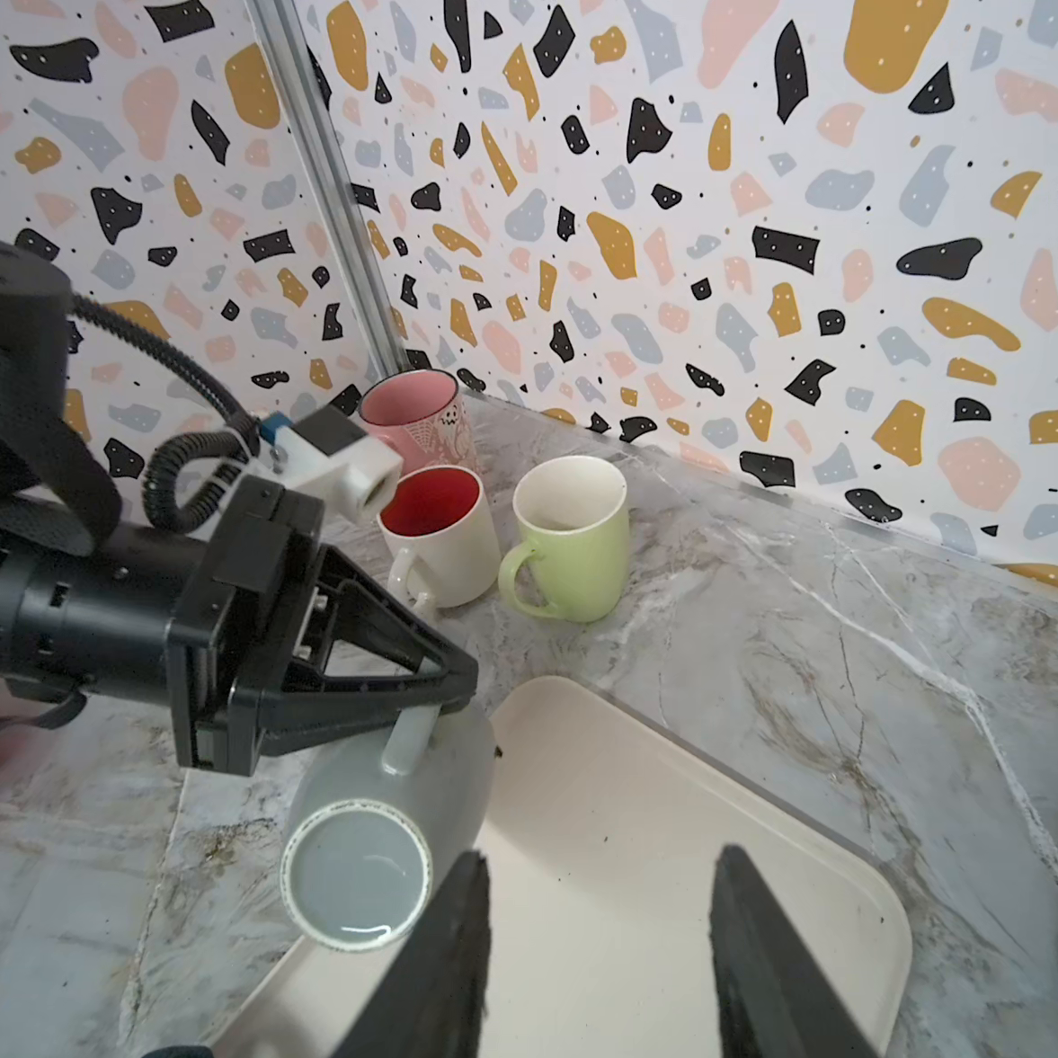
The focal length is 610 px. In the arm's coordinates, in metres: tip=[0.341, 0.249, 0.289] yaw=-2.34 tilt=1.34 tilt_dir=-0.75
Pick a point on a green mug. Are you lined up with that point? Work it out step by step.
Green mug: at (570, 496)
Where the gripper would land if lowered straight down: below the image
Gap right in the image ≈ -0.043 m
Gap up in the image ≈ 0.337 m
Image right, in the arm's axes = (cos(yaw), sin(yaw)) = (cos(-2.34), sin(-2.34)) = (-0.696, -0.718)
Image up, in the arm's axes = (-sin(yaw), cos(yaw)) = (0.718, -0.696)
Move = gap right * image right + gap up * image up = -0.043 * (-0.696, -0.718) + 0.337 * (0.718, -0.696) = (0.272, -0.204) m
Goal = tip + move = (0.341, 0.249) + (0.272, -0.204) = (0.613, 0.045) m
Distance to move = sqrt(0.272^2 + (-0.204)^2) = 0.340 m
Lined up (within 0.02 m)? 0.340 >= 0.02, so no
